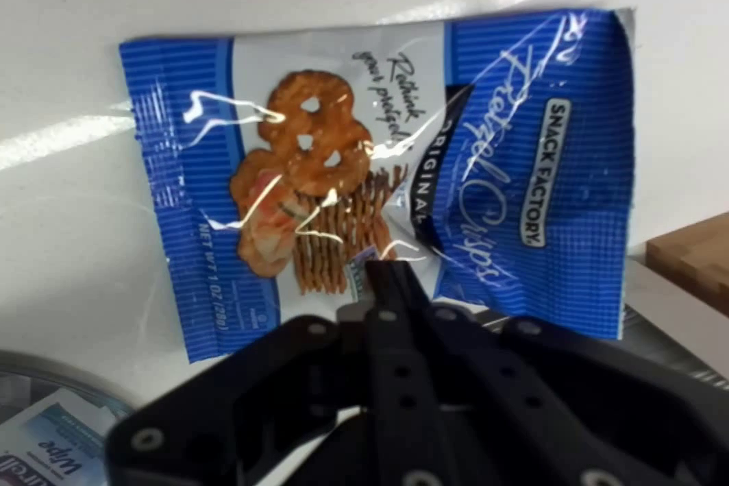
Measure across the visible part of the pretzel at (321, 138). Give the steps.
True span ≈ 4.7 cm
Edge pixels: (284, 78), (353, 190)
Span in the image = √((353 - 284)² + (190 - 78)²) = 132 px
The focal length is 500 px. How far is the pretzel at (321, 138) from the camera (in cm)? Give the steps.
Depth = focal length × true span / span in the image = 500 × 4.7 / 132 = 17.8 cm
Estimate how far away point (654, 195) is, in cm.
22.4
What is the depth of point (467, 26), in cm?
17.3
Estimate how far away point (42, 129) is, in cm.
18.1
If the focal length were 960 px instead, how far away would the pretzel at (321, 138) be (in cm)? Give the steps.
Depth = focal length × true span / span in the image = 960 × 4.7 / 132 = 34.2 cm
